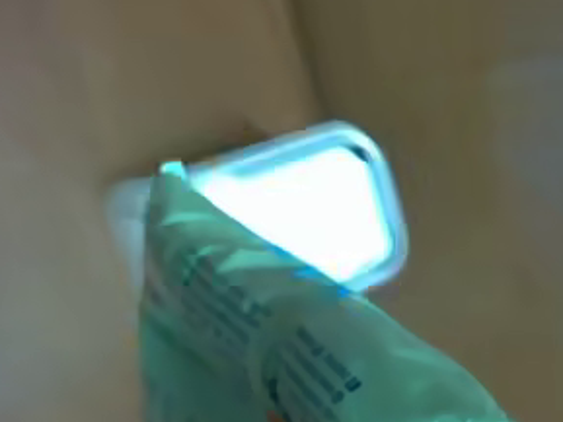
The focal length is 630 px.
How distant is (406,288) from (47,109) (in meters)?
0.26

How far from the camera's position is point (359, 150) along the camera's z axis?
0.33 meters

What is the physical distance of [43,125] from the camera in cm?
31.4

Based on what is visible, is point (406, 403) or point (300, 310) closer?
point (406, 403)

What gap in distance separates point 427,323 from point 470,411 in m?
0.38

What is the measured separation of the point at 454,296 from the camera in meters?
0.42

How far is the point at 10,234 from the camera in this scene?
0.30 meters

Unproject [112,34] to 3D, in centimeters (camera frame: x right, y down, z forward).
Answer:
(-8.3, -8.8, 33.9)

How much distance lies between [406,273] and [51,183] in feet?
0.80

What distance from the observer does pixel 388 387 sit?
83mm

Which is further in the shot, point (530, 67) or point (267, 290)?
point (530, 67)

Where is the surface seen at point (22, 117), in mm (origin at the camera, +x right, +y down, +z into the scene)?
(-116, -42, 308)

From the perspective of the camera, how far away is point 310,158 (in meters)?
0.32

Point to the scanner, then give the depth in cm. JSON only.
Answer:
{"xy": [320, 195], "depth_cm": 32.6}

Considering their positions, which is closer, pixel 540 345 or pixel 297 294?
pixel 297 294

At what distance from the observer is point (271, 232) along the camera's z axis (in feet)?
1.03

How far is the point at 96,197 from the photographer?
329mm

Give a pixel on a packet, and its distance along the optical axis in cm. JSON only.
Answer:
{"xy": [312, 401], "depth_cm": 8.6}

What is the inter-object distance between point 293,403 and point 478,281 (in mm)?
340
